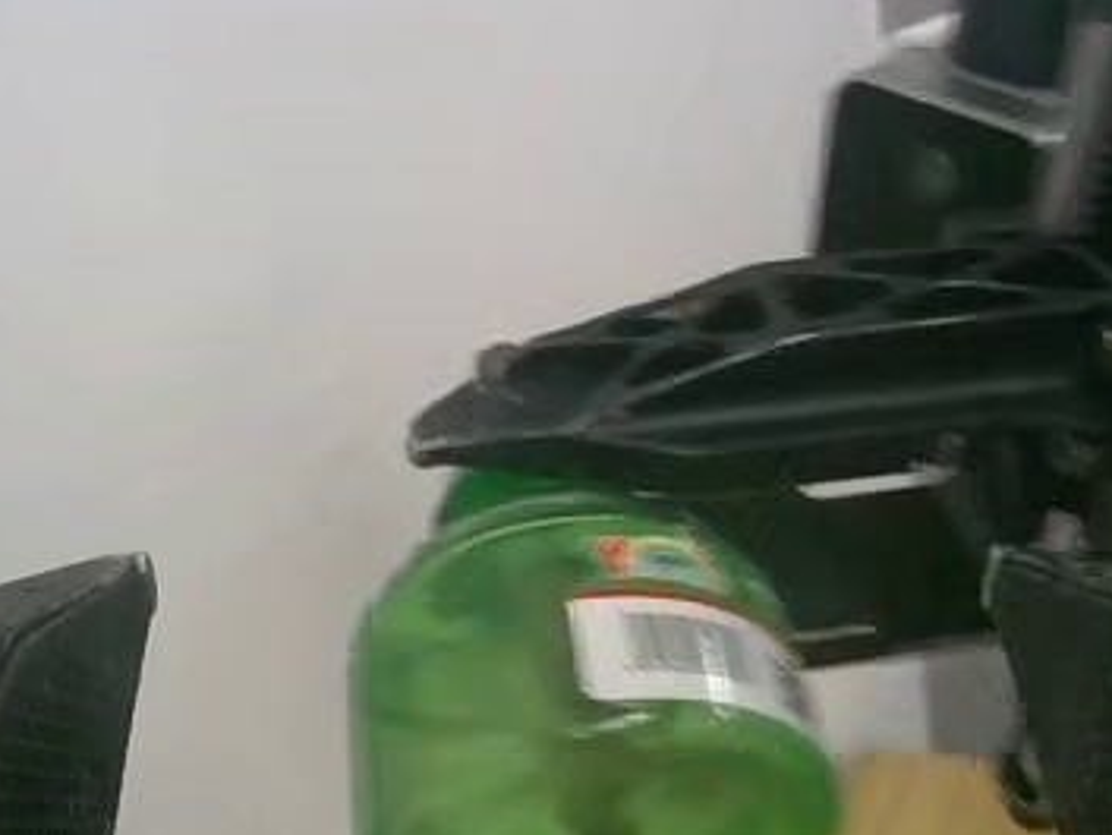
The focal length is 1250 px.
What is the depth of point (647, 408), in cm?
12.3
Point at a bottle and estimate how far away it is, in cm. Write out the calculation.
Pixel: (593, 786)
Endpoints: (354, 724), (808, 724)
Apparent size = 808 - 354 = 454 px
Actual size ~ 4.1 cm
Depth = focal length * actual size / apparent size = 1250 * 4.1 / 454 = 11.3 cm
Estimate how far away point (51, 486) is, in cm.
20.7
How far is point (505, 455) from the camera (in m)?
0.125
